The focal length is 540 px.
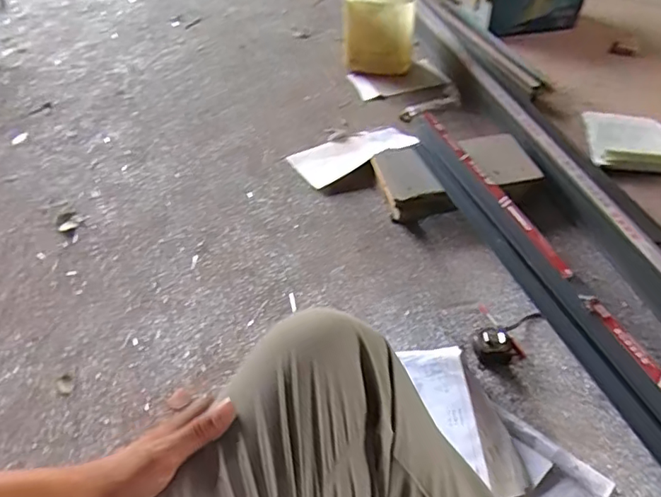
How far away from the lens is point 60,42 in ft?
6.959

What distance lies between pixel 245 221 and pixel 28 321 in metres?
0.498

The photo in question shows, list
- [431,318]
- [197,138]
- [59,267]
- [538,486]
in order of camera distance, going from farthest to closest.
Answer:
[197,138]
[59,267]
[431,318]
[538,486]

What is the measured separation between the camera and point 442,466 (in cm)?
47.0

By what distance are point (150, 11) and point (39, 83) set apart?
816 mm

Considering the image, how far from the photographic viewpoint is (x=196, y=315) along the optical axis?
1.080m

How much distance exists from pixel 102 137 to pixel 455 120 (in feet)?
3.379

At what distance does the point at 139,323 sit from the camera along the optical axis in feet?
3.512

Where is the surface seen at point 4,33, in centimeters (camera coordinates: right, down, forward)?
(-119.5, -78.7, 198.3)

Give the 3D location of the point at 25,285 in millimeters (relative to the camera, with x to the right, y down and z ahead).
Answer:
(-653, 79, 1162)

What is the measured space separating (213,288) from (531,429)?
2.175 ft

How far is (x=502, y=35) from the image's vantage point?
197.2 cm

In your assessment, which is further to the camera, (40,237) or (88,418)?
(40,237)

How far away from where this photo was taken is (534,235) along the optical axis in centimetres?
99.8

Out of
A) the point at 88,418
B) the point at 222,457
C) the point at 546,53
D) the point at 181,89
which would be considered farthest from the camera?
the point at 546,53

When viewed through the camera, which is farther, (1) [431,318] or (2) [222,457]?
(1) [431,318]

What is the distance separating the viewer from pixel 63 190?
55.46 inches

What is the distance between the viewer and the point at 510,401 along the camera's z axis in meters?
0.912

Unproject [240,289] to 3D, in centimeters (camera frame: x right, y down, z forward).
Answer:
(-18.9, 8.6, 112.7)

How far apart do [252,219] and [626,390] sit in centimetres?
84.9

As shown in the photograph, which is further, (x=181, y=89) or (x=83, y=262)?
(x=181, y=89)

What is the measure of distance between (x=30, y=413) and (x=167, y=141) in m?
0.870

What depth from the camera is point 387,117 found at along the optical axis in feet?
5.277
